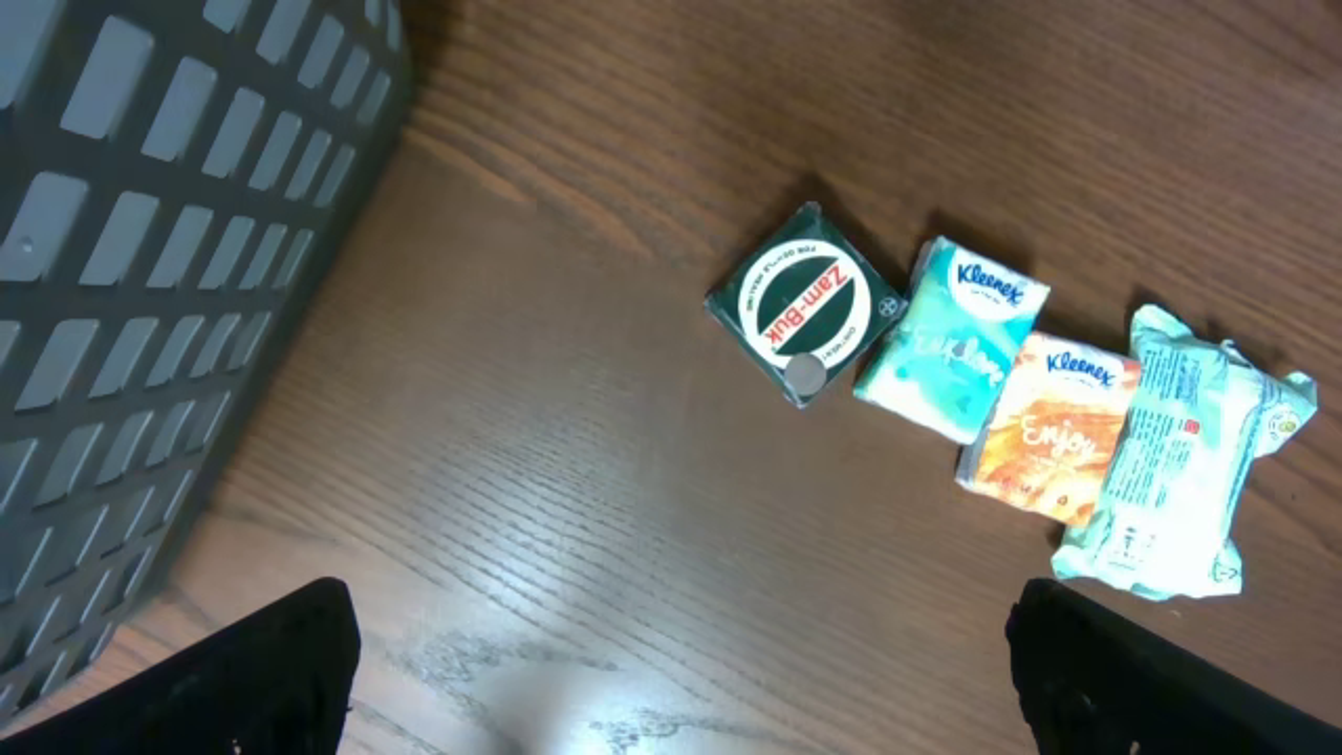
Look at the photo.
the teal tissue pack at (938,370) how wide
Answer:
Maybe 49 mm.
